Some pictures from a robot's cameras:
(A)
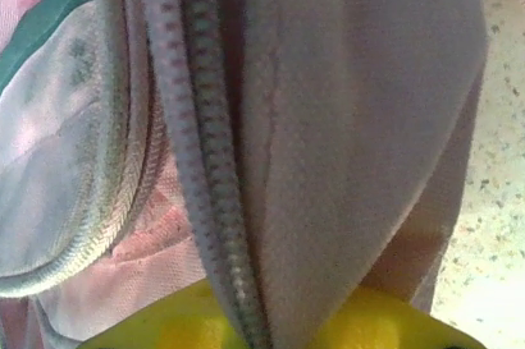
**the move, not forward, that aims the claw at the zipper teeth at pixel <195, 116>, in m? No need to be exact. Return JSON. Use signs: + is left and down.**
{"left_m": 0.01, "down_m": -0.04}

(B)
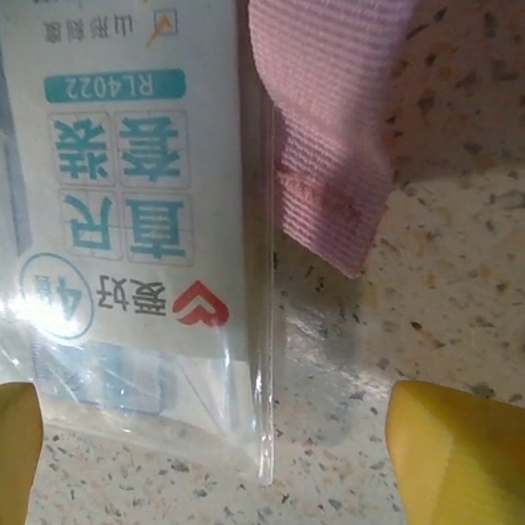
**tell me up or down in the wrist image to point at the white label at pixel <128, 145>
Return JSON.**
{"result": "up"}

